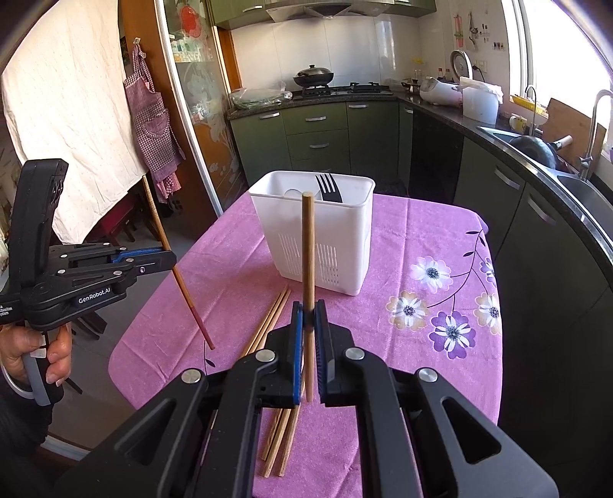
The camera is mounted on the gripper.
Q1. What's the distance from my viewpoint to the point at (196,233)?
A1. The camera is 165.4cm from the point at (196,233).

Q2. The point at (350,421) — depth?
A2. 20.9cm.

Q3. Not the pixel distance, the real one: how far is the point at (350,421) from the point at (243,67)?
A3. About 244.9cm, straight-line.

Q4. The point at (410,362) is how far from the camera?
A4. Depth: 24.7cm.

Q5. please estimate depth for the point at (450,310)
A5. About 28.6cm.

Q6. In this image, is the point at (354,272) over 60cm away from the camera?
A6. No

